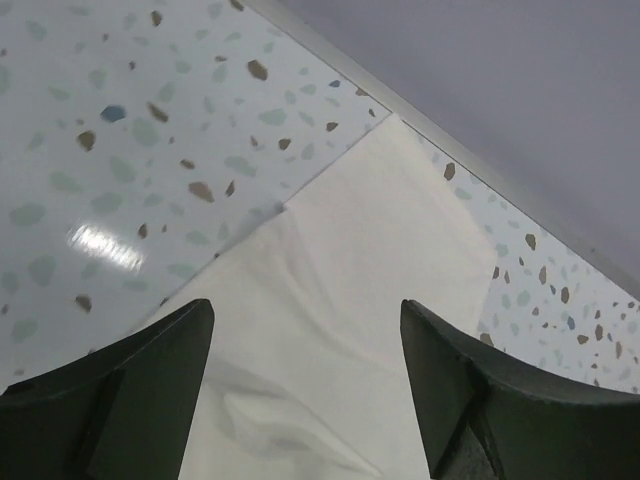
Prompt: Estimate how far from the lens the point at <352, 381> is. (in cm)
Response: Maybe 33 centimetres.

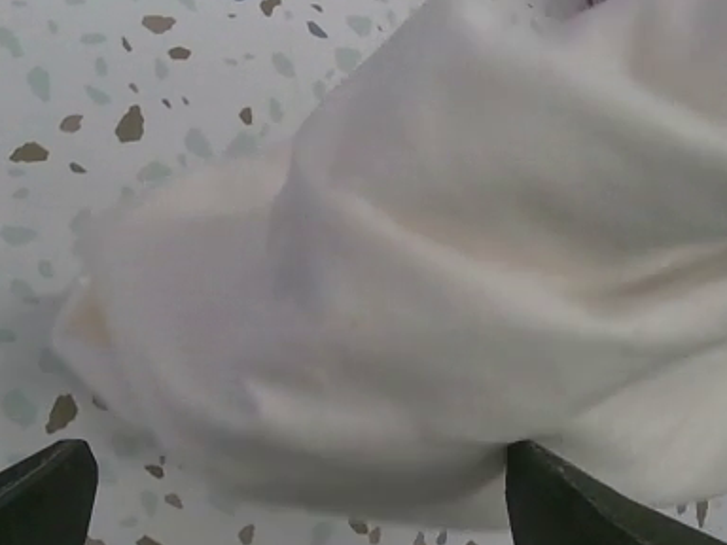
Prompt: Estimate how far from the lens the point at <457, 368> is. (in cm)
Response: Maybe 14 centimetres.

